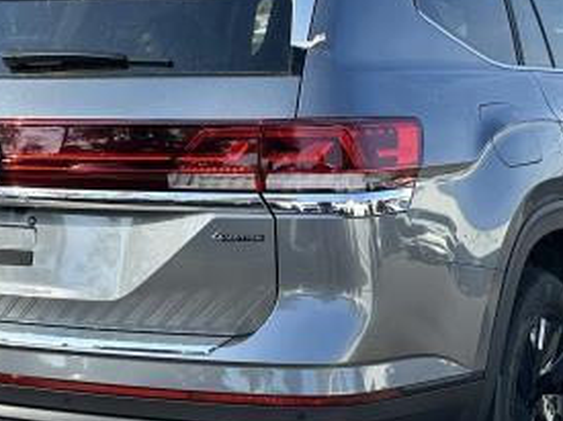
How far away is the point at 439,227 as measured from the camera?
10.3ft

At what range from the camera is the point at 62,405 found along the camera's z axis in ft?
10.1

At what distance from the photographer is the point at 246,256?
2.94 m

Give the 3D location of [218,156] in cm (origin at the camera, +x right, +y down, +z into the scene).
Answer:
(-14, -12, 295)

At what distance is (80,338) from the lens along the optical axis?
3.07m

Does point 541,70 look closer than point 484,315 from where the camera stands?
No

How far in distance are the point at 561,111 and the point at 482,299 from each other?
0.91m

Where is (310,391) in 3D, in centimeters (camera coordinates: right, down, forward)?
(6, 41, 290)

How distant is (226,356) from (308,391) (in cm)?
20

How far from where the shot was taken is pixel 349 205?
9.63 ft

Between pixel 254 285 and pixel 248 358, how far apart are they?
0.55 feet

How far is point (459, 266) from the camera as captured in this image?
126 inches

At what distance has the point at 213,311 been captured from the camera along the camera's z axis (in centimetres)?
299

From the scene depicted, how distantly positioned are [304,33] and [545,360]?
1.38 meters

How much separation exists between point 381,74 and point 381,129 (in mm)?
171

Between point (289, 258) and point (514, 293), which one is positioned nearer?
point (289, 258)

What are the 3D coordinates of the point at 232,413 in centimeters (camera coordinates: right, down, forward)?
(-11, 46, 292)

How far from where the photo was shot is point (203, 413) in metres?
2.94

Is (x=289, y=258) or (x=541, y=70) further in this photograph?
(x=541, y=70)

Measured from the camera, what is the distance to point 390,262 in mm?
2987

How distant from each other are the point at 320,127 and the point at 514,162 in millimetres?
794
